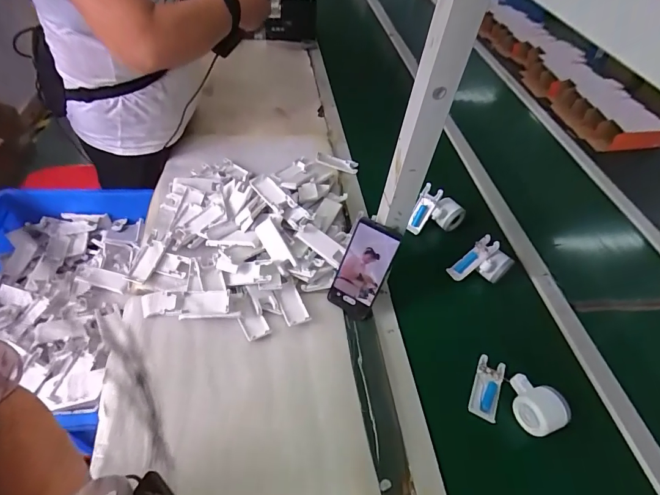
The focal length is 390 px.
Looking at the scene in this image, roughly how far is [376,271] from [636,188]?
1345mm

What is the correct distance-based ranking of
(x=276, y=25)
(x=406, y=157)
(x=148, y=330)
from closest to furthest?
(x=406, y=157), (x=148, y=330), (x=276, y=25)

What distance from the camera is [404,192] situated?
1.886 feet

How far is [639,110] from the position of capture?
135.2 centimetres

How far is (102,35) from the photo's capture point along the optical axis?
2.370 ft

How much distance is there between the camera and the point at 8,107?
142.6cm

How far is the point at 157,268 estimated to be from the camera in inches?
26.37

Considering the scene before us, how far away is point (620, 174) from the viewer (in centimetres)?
141.3

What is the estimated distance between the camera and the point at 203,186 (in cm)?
79.2

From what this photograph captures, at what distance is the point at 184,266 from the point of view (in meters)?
0.659

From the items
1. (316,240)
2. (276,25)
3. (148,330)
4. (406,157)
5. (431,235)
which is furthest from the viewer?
(276,25)

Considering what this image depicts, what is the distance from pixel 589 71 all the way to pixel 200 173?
55.59 inches

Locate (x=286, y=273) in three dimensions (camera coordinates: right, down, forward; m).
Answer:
(-0.075, 0.045, 0.674)

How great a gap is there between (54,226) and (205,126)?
0.474 metres

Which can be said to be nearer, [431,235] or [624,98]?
[431,235]

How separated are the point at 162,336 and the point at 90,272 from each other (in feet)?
0.713

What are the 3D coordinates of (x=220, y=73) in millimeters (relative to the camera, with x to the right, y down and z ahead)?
(-306, -487, 1077)

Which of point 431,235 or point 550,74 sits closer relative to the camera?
point 431,235

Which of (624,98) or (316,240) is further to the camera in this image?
(624,98)

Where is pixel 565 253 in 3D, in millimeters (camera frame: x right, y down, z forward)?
(1381, 38, 2314)

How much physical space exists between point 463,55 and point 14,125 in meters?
1.670

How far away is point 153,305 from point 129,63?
0.488 metres

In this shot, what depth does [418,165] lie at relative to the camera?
21.31 inches
